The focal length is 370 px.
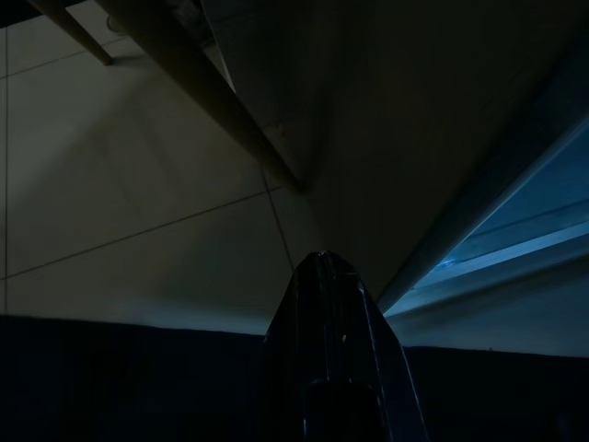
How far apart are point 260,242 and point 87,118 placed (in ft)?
1.81

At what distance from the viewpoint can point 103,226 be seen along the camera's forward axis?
0.81 m

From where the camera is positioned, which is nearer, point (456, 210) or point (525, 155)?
point (525, 155)

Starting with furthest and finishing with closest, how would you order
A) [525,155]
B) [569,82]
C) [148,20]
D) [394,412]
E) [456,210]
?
[148,20], [456,210], [525,155], [569,82], [394,412]

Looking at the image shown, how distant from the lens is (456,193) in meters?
0.15

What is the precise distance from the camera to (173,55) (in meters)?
0.38

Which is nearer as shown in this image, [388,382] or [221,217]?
[388,382]

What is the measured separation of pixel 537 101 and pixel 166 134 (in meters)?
0.88

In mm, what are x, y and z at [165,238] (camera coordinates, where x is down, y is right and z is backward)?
(30, -280, -791)

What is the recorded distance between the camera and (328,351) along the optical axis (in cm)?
7.1

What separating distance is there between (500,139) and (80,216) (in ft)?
2.95

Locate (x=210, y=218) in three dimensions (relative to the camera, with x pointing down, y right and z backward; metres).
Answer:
(-0.011, -0.183, -0.793)

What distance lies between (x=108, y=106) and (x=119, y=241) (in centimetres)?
35.6

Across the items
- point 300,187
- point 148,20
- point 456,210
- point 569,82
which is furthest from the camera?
point 300,187

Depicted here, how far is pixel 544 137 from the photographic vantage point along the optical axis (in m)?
0.10

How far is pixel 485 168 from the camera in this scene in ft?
0.41

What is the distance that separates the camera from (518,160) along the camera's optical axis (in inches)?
4.54

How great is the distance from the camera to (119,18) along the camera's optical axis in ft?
1.06

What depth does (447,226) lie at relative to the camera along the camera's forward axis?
0.562 ft

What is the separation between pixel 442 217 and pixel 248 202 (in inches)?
25.59

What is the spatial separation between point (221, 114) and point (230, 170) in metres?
0.35

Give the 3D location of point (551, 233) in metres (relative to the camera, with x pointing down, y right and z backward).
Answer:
(0.010, 0.274, -0.392)

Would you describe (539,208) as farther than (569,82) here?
Yes
